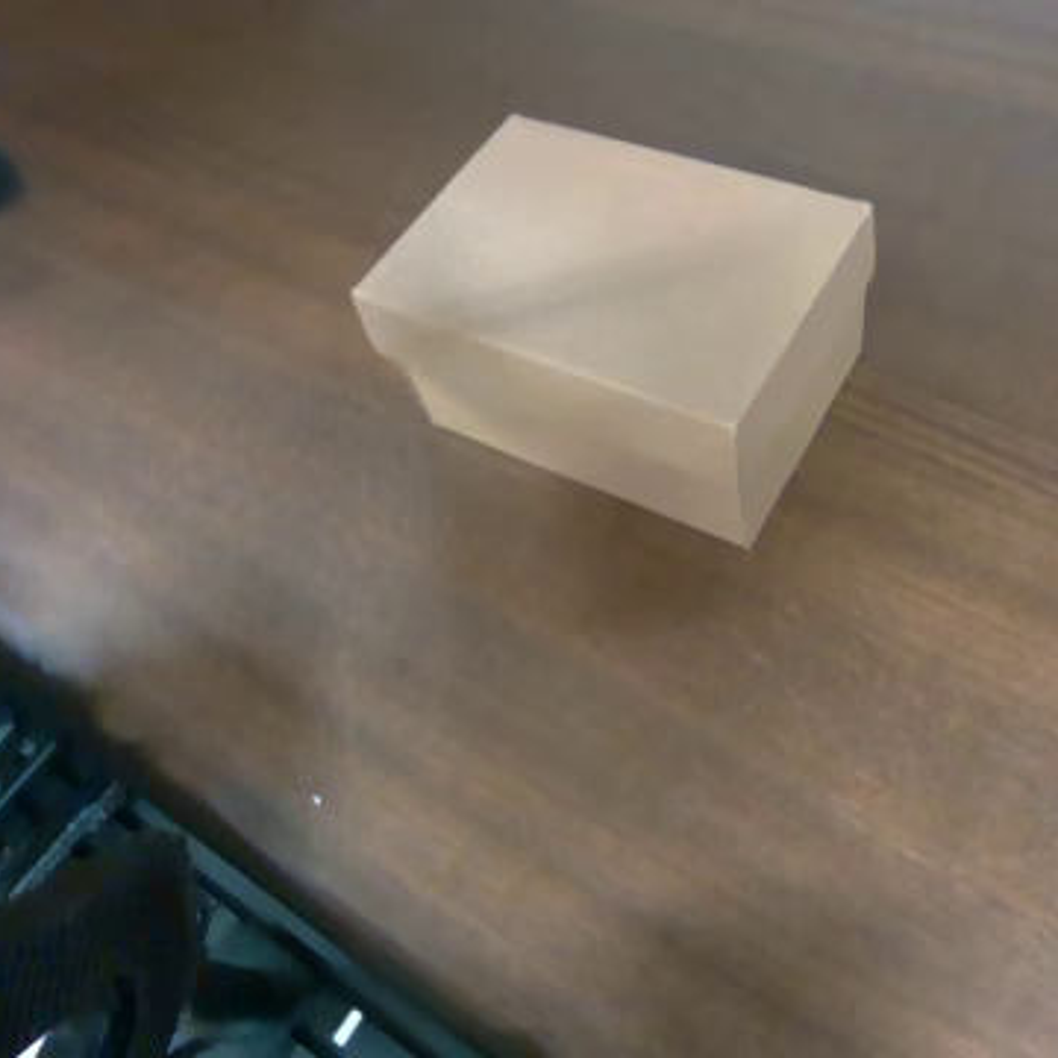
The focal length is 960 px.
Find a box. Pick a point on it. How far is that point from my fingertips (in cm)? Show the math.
Where the fingertips would meet: at (656, 876), depth ≈ 9.5 cm
Box: at (612, 298), depth ≈ 40.7 cm
Forward = object depth - fingertip depth = 40.7 - 9.5 = 31.2 cm
Right of the fingertips ≈ -1.9 cm
Down from the fingertips ≈ -13.2 cm
Straight-line distance = √(forward² + right² + down²) = √(31.2² + (-1.9)² + (-13.2)²) = 33.9 cm
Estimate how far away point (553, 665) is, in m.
0.437
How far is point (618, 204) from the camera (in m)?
0.438
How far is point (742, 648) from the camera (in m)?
0.429
